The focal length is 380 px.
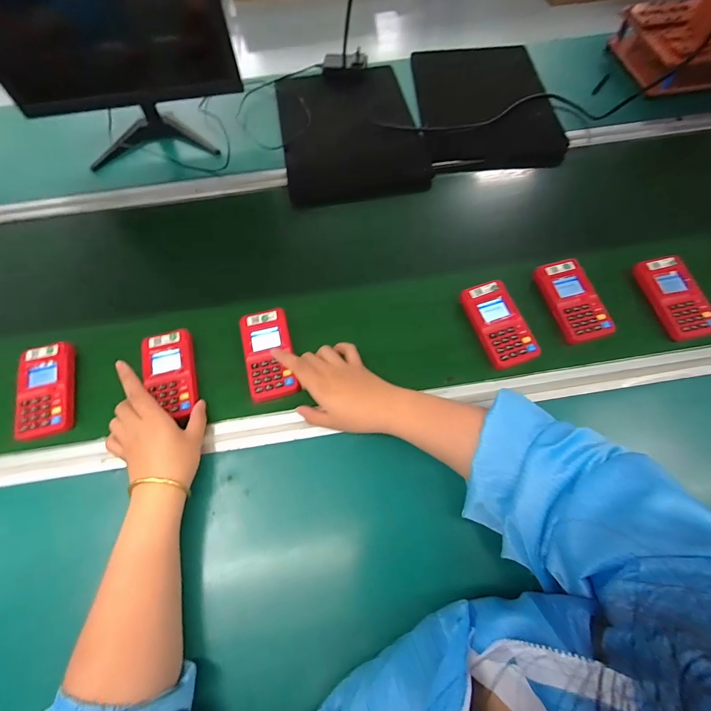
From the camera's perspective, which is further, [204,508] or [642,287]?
[642,287]

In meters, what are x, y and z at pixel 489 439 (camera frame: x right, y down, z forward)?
(0.137, 0.086, 0.384)

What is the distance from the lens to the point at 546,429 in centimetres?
38.5

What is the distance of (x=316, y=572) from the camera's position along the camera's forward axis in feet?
1.423

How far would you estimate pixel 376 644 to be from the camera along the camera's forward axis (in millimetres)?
406

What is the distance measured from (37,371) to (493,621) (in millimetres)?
587

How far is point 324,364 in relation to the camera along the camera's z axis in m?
0.460

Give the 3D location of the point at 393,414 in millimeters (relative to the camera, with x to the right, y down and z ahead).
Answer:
(43, 67, 426)

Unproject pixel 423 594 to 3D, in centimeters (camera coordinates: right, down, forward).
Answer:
(7.4, 26.3, 41.3)

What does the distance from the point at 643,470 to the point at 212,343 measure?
2.325 feet

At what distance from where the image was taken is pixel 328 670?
1.296ft

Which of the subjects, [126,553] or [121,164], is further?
[121,164]

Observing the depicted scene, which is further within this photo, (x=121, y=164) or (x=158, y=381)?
(x=121, y=164)

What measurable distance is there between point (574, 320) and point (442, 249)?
0.262 meters

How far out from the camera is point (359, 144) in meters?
0.685

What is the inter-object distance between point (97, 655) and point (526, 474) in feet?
1.357

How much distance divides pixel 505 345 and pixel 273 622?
1.390 feet

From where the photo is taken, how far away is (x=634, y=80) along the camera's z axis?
29.76 inches

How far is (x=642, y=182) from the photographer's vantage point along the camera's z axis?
538 mm

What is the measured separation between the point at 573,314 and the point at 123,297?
29.08 inches

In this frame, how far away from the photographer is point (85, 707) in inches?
11.93

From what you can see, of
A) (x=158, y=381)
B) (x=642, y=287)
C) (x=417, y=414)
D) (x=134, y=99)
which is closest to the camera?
(x=417, y=414)

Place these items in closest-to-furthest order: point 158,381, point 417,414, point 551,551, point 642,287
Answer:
point 551,551
point 417,414
point 158,381
point 642,287
